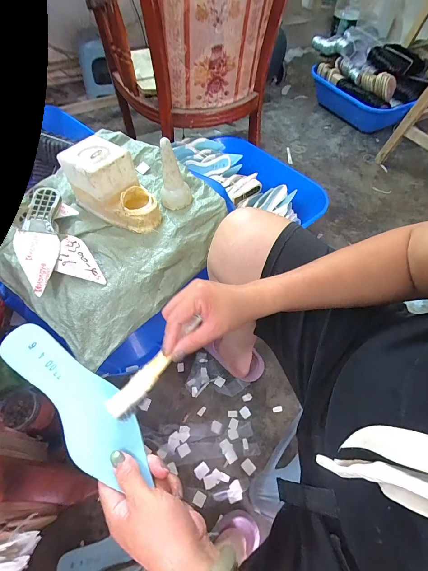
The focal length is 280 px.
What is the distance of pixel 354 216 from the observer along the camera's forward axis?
1204 mm

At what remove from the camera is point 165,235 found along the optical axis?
58.3 centimetres

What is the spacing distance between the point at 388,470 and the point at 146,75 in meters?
1.280

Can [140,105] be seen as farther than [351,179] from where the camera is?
No

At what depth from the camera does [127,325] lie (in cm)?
53.0

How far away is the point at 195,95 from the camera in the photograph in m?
1.002

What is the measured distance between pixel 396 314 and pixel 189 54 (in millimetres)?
953

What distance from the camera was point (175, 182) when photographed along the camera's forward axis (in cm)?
60.6

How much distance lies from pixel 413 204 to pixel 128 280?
1301 mm

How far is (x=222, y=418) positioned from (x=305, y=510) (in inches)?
18.58

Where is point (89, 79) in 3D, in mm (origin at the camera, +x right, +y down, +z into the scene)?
(-713, -1181, 1621)

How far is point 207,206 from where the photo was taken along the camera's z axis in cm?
63.6

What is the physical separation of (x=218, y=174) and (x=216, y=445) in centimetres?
89.4

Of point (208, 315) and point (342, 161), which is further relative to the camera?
point (342, 161)

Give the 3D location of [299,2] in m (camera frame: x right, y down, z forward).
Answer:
(0.597, -1.970, 1.974)

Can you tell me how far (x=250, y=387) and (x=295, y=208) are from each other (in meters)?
0.634

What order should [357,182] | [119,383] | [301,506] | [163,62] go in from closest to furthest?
[301,506], [119,383], [163,62], [357,182]

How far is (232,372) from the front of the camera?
0.818 metres

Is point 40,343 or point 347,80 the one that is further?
point 347,80

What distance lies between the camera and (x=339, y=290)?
0.344 m

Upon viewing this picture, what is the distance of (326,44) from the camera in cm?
152.7

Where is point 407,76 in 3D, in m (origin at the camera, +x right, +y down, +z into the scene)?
(1.027, -1.114, 1.506)

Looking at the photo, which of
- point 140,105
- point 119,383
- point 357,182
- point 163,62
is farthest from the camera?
point 357,182
